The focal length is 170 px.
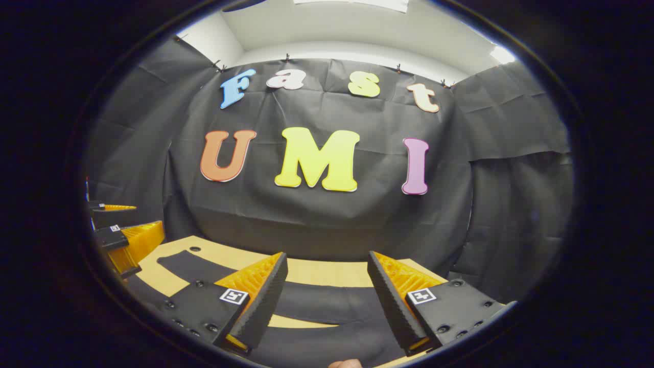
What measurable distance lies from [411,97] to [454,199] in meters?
0.772

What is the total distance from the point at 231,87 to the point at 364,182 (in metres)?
0.998

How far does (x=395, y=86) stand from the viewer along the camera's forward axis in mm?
833

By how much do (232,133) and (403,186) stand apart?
89.1 cm

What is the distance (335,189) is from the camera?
727mm

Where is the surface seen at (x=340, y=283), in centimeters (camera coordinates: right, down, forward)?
(3.9, 36.1, 45.7)

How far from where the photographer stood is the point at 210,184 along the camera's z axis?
2.047ft

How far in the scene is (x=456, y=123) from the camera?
79.3 centimetres

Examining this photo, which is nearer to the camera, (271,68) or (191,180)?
(191,180)

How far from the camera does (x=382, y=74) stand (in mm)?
846

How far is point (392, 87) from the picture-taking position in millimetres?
832

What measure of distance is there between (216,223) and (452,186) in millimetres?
1273

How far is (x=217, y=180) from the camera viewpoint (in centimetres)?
64.3

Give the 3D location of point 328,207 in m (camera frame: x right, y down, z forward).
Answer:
(0.000, 0.098, 0.708)

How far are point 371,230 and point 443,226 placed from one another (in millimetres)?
444

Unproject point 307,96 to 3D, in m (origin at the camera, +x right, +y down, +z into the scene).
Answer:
(-0.117, -0.577, 0.782)

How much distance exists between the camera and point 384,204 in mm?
719

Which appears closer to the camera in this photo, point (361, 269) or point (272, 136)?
point (361, 269)

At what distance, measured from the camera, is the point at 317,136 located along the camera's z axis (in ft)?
2.506

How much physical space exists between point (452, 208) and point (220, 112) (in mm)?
1423
